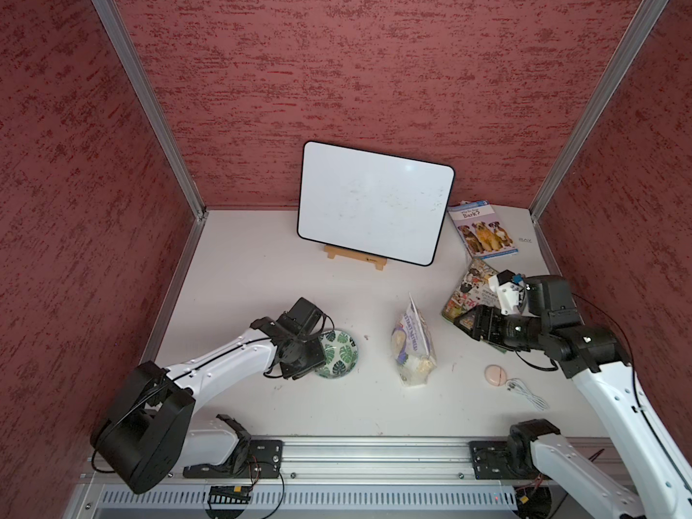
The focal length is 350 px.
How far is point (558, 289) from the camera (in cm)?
55.8
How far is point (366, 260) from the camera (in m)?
1.037
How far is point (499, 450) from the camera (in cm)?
76.1
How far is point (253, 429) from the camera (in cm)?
80.3
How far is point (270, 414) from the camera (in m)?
0.814
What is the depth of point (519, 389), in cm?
84.1
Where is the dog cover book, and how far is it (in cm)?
(485, 236), 113.1 cm
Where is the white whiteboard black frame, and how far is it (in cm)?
(389, 209), 97.5 cm
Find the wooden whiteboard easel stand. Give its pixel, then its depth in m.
(380, 263), 1.051 m
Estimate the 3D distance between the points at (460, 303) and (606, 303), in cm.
37.2
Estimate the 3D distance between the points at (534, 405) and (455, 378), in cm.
18.2
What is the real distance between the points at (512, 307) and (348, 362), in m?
0.412
